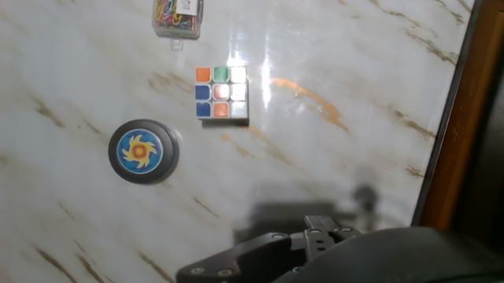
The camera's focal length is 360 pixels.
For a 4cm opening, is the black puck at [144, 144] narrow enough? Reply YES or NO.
NO

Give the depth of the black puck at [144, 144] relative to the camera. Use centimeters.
Roughly 39.8cm

